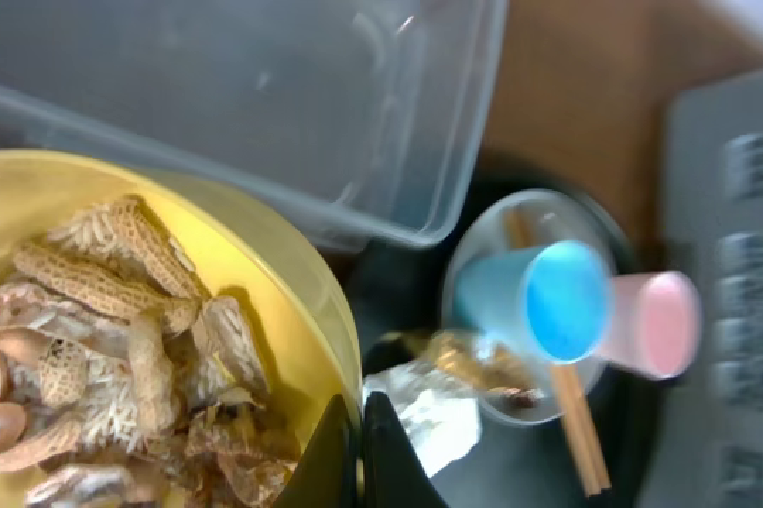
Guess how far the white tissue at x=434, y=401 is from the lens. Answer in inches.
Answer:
About 12.1 inches.
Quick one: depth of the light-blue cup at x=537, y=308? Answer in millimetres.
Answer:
About 311 millimetres.
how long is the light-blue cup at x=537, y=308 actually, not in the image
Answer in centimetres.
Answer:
About 10.5 centimetres.
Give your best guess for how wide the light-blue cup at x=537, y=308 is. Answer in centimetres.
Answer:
About 7.4 centimetres.
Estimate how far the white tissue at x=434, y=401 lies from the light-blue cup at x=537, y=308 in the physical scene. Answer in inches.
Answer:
About 3.7 inches.
